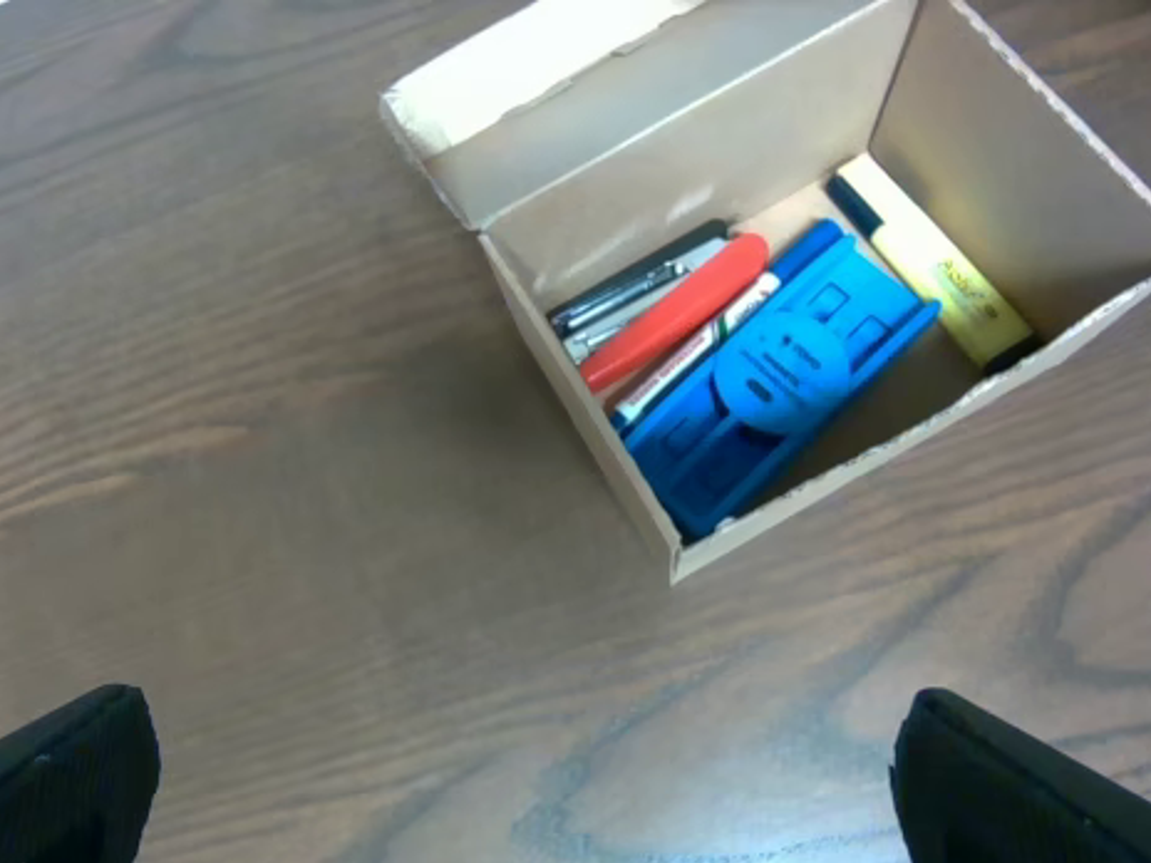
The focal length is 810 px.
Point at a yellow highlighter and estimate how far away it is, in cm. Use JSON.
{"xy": [983, 321], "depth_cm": 33.8}
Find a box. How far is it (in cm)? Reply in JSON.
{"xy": [695, 110], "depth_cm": 28.6}
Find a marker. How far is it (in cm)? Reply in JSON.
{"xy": [822, 236], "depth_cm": 36.0}
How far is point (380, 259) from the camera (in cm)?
41.2
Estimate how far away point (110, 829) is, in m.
0.086
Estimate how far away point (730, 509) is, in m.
0.335
